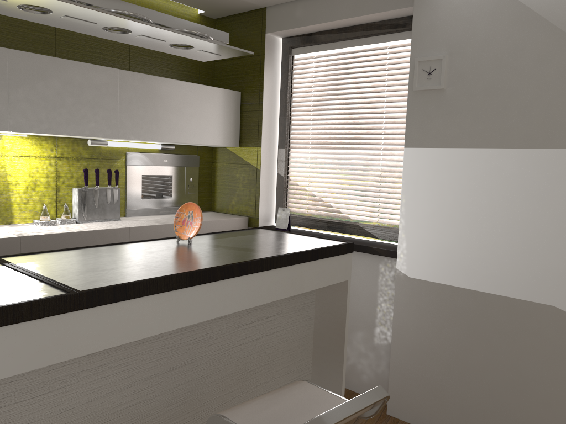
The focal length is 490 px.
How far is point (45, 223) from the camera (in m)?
2.989
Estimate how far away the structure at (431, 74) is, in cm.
273.3
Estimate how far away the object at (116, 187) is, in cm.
330.6
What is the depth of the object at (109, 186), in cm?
326.8
